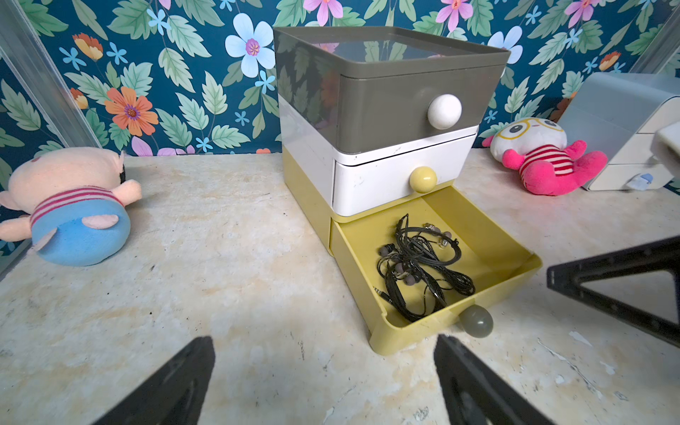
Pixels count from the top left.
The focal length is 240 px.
Does the extended centerline of the gripper come within 0.05 meters of the shut grey drawer @ (x=386, y=110)?
No
Q: how far are the fingertips from the earphones @ (x=419, y=265)? A rough figure will do.
0.23 meters
How much left-right adjustment before the fingers are lined up with the shut white drawer @ (x=386, y=184)? A rough figure will do.
0.06 meters to the right
